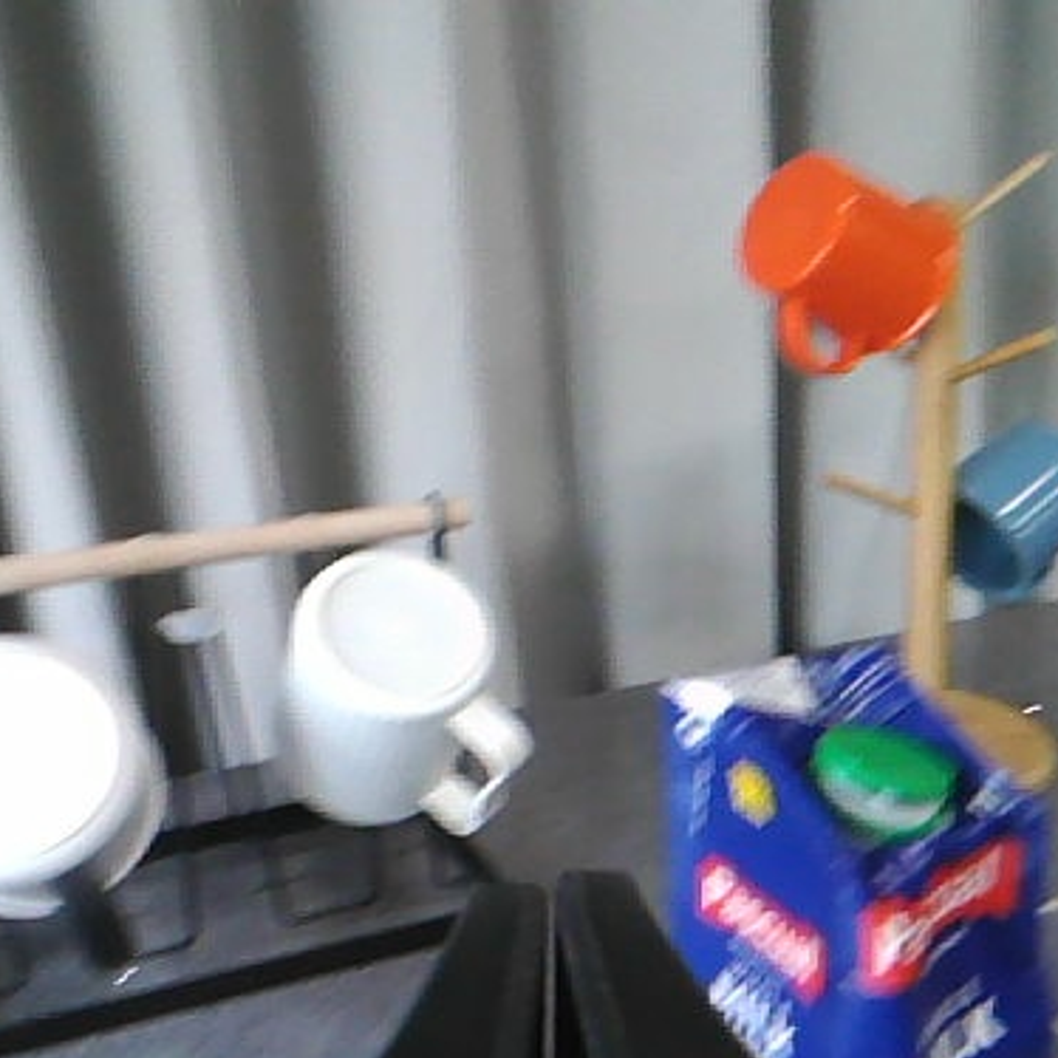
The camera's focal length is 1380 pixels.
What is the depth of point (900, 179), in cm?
77.2
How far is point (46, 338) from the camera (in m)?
0.63
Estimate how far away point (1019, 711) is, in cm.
76.6
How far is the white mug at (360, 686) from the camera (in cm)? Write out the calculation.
Physical span: about 7.8 cm
Opposite edges: (284, 680), (490, 697)
Span in the image = sqrt((490 - 284)^2 + (697 - 680)^2) = 207 px
Depth = focal length * physical span / span in the image = 1380 * 7.8 / 207 = 52.0 cm
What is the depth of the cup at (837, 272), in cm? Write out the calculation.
Physical span: about 8.9 cm
Opposite edges: (744, 232), (931, 313)
Span in the image = sqrt((931 - 744)^2 + (313 - 232)^2) = 204 px
Depth = focal length * physical span / span in the image = 1380 * 8.9 / 204 = 60.2 cm
